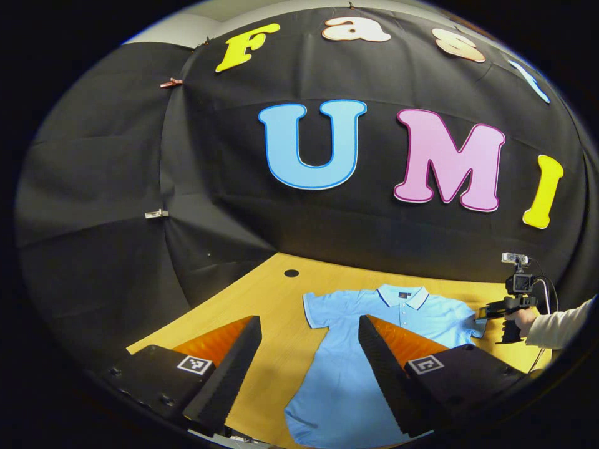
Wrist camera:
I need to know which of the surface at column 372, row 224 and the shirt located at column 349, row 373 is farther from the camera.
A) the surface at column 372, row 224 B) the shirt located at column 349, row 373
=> A)
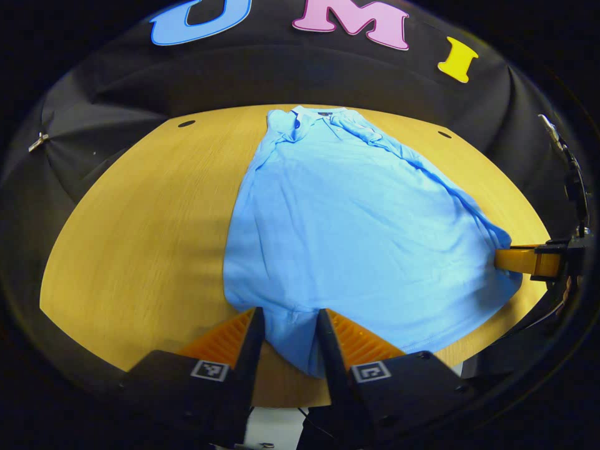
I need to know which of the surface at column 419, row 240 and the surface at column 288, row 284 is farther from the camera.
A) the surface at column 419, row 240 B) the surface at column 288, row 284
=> A)
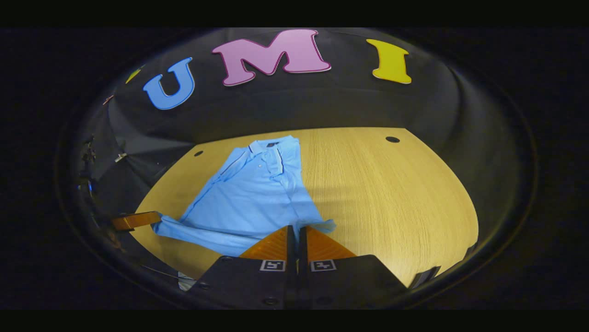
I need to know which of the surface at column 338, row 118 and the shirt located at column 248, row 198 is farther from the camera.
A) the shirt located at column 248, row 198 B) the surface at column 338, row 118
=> B)
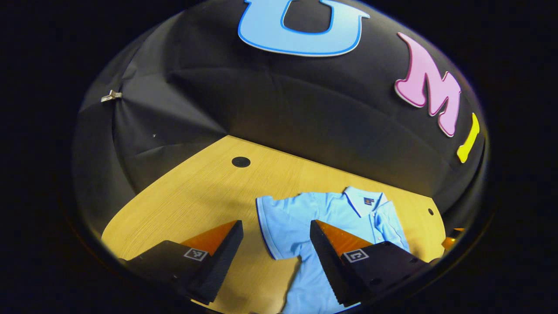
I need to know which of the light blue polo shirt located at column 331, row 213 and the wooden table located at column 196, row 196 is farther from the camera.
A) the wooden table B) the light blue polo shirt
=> B)
